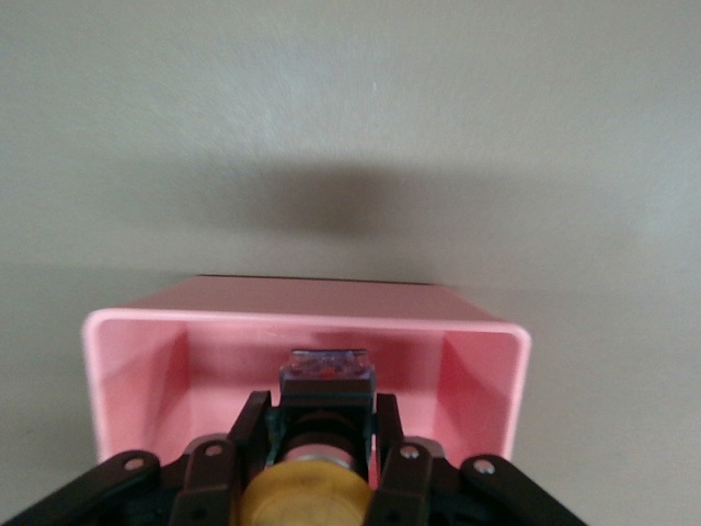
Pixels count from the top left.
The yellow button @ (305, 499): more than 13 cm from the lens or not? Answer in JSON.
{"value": false}
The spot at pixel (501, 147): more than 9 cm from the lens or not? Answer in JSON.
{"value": true}
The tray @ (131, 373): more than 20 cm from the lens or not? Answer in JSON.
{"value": false}
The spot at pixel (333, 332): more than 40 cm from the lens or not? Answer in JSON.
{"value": false}
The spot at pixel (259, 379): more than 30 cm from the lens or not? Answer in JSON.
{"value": false}
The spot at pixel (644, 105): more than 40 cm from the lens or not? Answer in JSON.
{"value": false}
